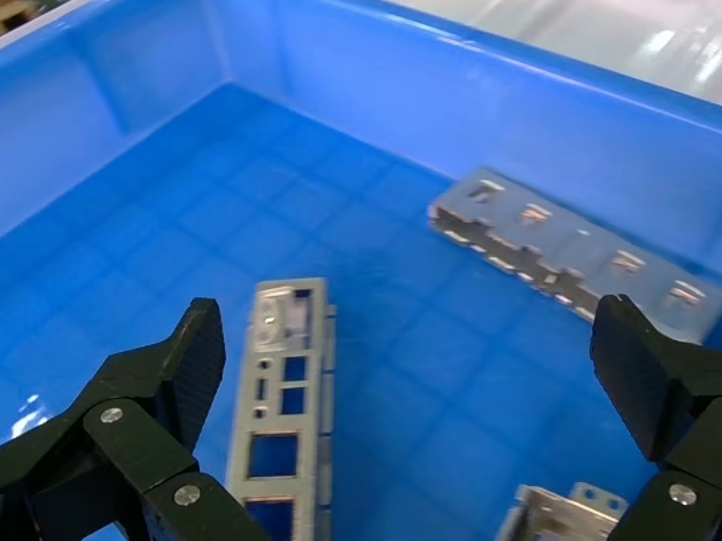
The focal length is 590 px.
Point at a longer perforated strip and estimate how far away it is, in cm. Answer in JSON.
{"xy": [579, 259], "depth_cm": 23.9}
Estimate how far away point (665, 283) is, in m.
0.227
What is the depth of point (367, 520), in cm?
20.2
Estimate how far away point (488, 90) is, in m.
0.251
